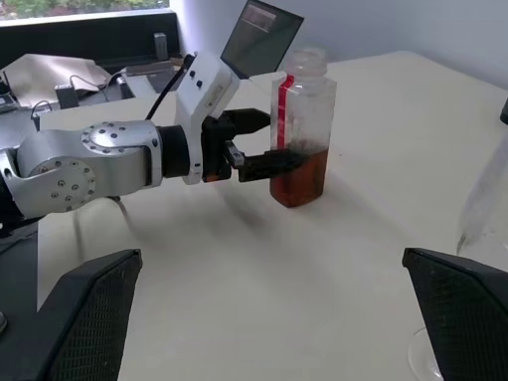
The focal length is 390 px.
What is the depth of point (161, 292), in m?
0.34
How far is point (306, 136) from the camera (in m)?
0.38
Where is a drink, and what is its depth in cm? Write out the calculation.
Location: (294, 189)
Endpoints: (276, 199), (325, 168)
Size in the image = sqrt((325 - 276)^2 + (199 - 168)^2) = 58 px
Actual size: about 6.1 cm
Distance from the camera = focal length * actual size / size in the image = 390 * 6.1 / 58 = 41.0 cm
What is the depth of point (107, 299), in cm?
7.9
